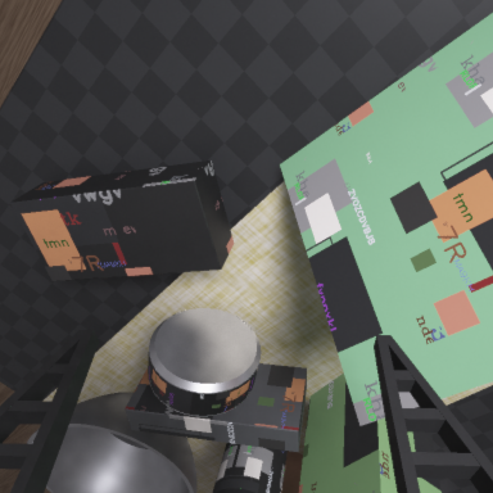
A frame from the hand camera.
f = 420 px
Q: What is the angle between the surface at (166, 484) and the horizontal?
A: around 58°
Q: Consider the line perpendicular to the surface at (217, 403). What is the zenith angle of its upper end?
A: around 30°
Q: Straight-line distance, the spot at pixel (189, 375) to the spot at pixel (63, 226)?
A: around 136 mm
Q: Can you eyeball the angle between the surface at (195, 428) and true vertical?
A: around 90°
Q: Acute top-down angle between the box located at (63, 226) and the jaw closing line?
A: around 11°
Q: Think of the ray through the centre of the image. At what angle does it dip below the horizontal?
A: around 56°
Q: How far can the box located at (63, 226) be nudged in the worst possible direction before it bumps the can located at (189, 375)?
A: around 47 mm
